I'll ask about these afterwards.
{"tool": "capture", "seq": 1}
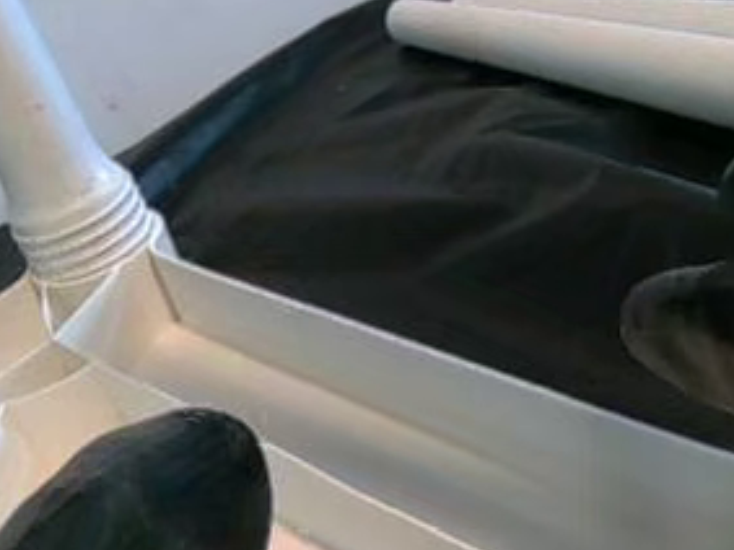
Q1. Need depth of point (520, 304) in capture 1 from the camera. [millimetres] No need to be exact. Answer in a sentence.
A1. It's about 318 millimetres away.

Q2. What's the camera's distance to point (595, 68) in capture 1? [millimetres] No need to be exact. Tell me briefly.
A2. 422 millimetres.

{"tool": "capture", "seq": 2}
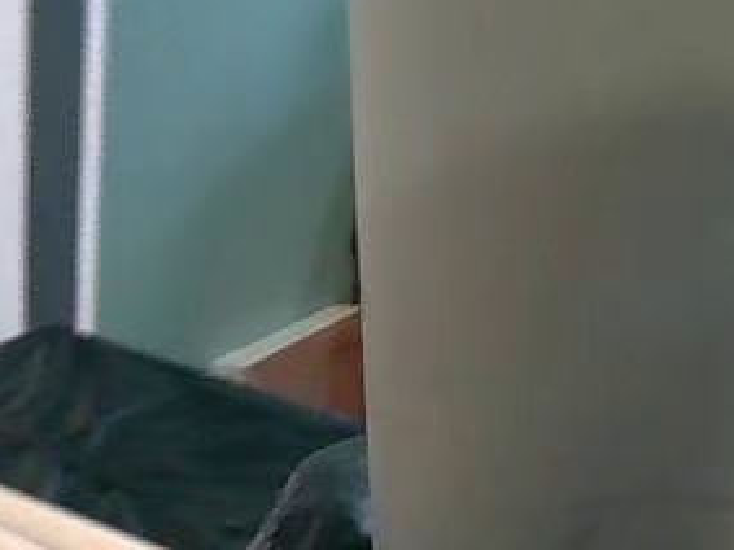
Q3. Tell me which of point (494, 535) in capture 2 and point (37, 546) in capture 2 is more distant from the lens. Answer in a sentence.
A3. I think point (37, 546) in capture 2.

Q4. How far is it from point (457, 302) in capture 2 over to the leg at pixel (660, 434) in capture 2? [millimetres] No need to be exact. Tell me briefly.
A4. About 12 millimetres apart.

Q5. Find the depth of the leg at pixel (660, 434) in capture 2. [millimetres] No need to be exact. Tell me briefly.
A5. About 51 millimetres from the camera.

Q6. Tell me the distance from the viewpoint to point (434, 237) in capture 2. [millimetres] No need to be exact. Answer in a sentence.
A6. It's 55 millimetres away.

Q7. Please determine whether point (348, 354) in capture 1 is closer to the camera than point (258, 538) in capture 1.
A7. No.

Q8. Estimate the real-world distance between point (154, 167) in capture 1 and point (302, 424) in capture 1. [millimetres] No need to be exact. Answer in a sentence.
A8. I get 213 millimetres.

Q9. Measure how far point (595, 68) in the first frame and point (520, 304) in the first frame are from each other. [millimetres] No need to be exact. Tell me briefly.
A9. Around 144 millimetres.

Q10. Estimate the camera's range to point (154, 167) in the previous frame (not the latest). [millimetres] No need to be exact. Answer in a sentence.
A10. Point (154, 167) in the previous frame (not the latest) sits about 469 millimetres away.

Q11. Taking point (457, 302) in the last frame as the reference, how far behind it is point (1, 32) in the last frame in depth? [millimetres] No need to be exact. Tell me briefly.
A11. Just about 760 millimetres.

